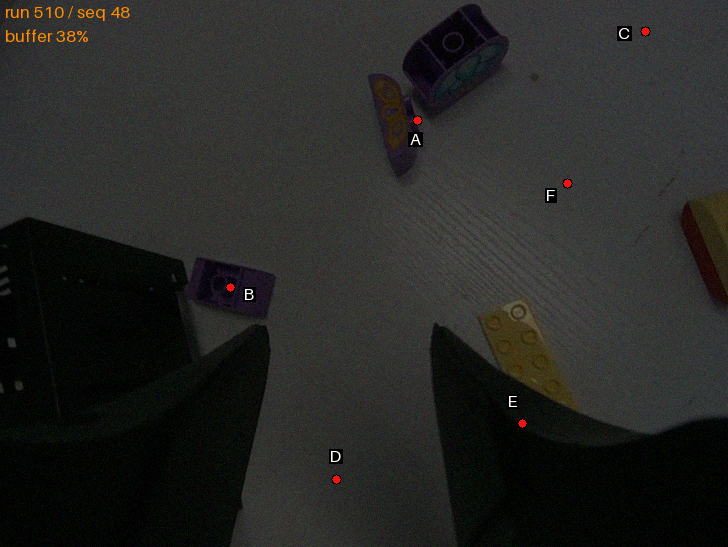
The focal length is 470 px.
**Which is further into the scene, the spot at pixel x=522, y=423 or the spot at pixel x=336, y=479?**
the spot at pixel x=336, y=479

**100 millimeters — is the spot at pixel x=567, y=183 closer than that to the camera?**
no

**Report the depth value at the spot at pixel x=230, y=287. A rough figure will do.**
330 millimeters

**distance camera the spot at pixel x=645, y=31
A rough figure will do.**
304 millimeters

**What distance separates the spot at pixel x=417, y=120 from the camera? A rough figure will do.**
334 millimeters

